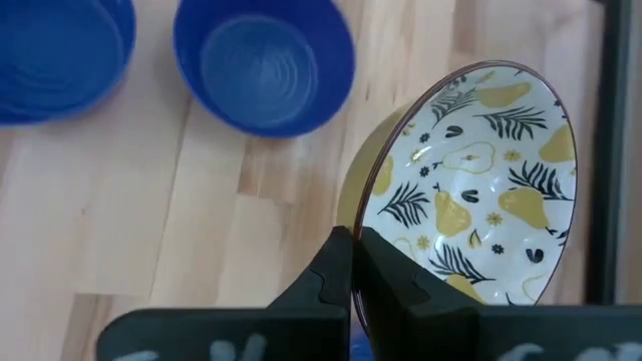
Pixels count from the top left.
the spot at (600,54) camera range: 15.5 in
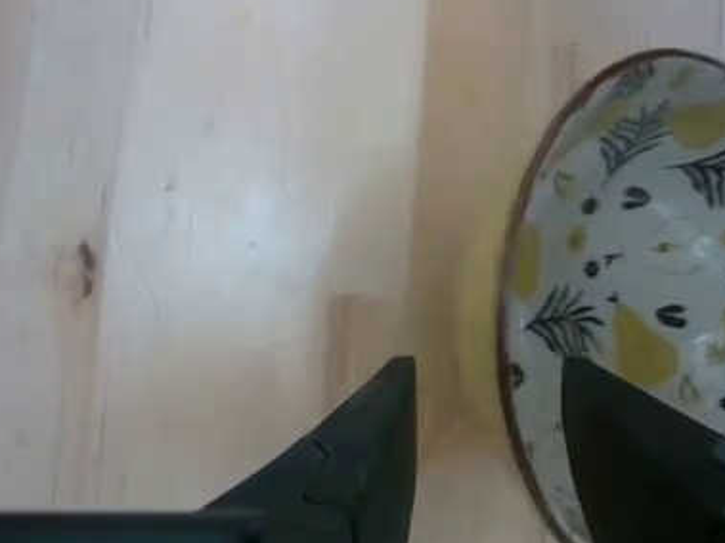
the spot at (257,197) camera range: 5.2 in
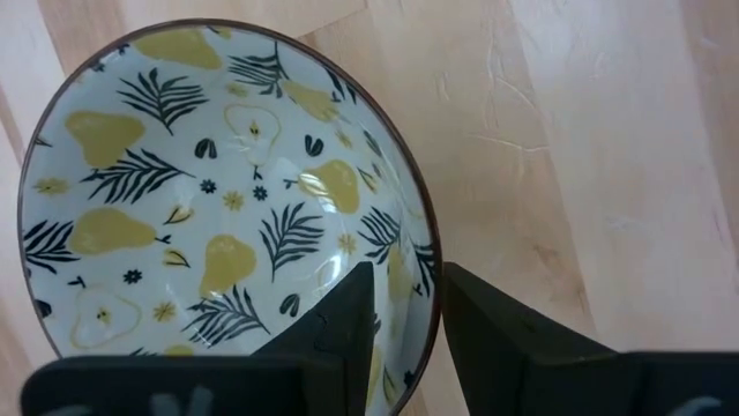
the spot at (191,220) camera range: 5.5 in
